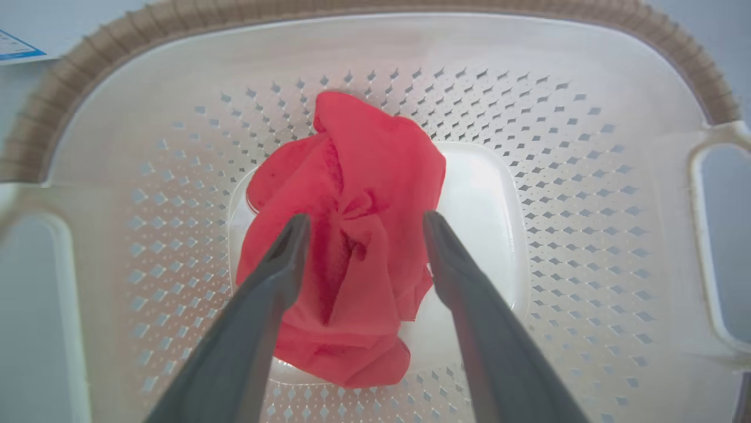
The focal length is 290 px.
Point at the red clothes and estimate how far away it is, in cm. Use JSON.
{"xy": [346, 235], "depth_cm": 14.8}
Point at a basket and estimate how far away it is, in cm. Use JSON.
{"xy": [587, 177], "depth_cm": 20.8}
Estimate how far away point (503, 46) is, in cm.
14.9
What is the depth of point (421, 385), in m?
0.221
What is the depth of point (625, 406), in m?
0.161
